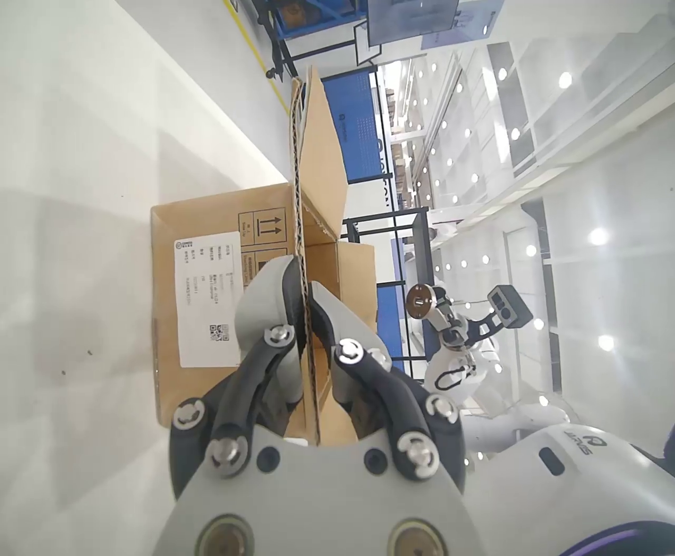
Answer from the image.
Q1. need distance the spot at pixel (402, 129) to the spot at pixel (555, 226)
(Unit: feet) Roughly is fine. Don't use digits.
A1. Eleven feet

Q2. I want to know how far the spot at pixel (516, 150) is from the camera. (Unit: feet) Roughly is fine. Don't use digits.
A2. Fourteen feet

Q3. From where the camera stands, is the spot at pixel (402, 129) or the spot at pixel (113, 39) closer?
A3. The spot at pixel (113, 39)

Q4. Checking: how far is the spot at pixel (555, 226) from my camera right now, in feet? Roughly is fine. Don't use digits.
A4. Thirteen feet

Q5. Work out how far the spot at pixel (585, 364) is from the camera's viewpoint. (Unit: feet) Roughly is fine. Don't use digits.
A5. Twelve feet

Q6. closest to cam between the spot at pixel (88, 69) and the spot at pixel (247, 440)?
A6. The spot at pixel (247, 440)

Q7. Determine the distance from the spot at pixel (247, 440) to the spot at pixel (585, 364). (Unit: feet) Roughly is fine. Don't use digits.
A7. Eighteen feet

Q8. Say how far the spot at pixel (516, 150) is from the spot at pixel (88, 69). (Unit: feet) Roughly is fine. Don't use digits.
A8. Nineteen feet

